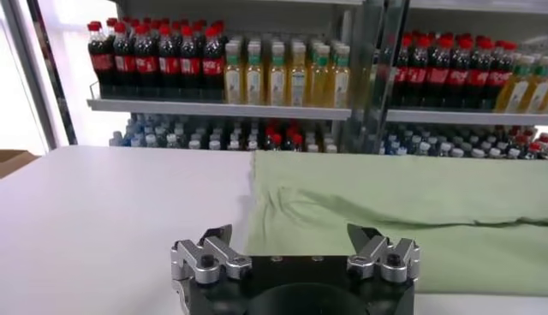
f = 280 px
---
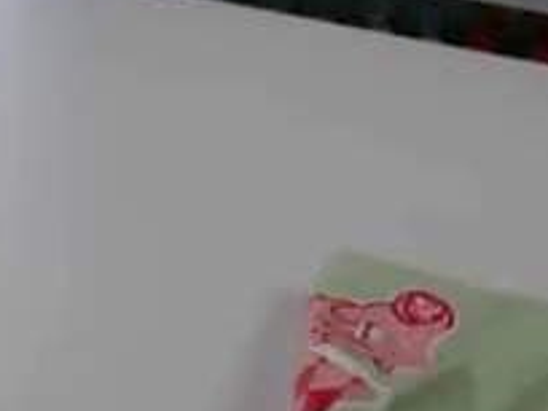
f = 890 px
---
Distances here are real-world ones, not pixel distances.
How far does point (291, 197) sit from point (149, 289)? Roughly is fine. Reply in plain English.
The distance from point (149, 289) to point (291, 197) is 3 inches.

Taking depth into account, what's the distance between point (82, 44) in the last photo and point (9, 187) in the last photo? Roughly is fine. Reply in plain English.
The distance of point (82, 44) in the last photo from point (9, 187) in the last photo is about 6 inches.

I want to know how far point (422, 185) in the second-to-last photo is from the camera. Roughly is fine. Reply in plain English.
From where the picture was taken, point (422, 185) in the second-to-last photo is about 16 inches away.

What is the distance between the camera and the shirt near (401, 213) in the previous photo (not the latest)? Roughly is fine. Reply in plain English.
The shirt near (401, 213) in the previous photo (not the latest) appears at a camera distance of 13 inches.

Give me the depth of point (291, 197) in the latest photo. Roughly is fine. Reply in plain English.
In camera coordinates, point (291, 197) in the latest photo has a depth of 14 inches.

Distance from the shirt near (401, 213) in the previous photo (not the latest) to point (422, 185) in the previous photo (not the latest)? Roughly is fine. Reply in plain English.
Point (422, 185) in the previous photo (not the latest) and the shirt near (401, 213) in the previous photo (not the latest) sit about 3 inches from each other.

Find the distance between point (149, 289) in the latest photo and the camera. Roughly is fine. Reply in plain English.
From where the picture was taken, point (149, 289) in the latest photo is about 12 inches away.

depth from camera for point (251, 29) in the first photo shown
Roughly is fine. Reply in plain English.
From where the picture was taken, point (251, 29) in the first photo shown is about 46 inches away.

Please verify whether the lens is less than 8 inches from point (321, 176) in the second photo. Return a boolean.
false

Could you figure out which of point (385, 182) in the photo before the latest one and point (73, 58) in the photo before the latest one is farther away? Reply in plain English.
Of point (385, 182) in the photo before the latest one and point (73, 58) in the photo before the latest one, the more distant from the viewpoint is point (73, 58) in the photo before the latest one.

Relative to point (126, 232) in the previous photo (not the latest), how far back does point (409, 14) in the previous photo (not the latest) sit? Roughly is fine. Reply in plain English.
Compared with point (126, 232) in the previous photo (not the latest), point (409, 14) in the previous photo (not the latest) is farther from the lens by 34 inches.

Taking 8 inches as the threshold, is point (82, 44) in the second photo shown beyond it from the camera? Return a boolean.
true

